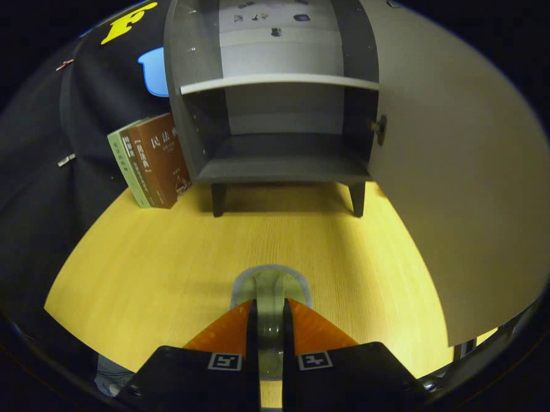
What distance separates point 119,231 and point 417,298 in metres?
0.701

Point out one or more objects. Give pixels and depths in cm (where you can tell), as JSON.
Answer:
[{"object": "door", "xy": [457, 191]}, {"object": "cabinet", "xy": [273, 98], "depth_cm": 52.5}, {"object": "table", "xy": [155, 270], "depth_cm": 33.2}]

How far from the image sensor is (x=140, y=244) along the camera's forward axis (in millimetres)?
389

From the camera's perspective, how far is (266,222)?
0.438 m

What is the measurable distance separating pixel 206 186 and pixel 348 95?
1.658 feet

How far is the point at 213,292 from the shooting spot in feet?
0.985

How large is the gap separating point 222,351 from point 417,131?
0.978ft

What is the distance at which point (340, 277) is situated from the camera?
31.6 cm

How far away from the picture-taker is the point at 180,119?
0.923 feet

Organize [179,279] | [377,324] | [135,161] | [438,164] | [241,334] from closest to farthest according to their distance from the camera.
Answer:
[241,334]
[438,164]
[377,324]
[179,279]
[135,161]

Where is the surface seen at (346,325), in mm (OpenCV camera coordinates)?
(111, 205, 241)

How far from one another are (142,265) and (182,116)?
343 mm

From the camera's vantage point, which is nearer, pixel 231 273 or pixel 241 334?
pixel 241 334

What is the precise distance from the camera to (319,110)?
54.2cm

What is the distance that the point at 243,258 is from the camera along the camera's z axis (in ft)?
1.175

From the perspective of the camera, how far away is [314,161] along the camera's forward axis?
16.26 inches

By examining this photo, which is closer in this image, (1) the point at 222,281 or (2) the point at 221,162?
(1) the point at 222,281

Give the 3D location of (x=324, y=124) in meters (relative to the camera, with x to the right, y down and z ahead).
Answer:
(0.154, -0.295, 0.571)
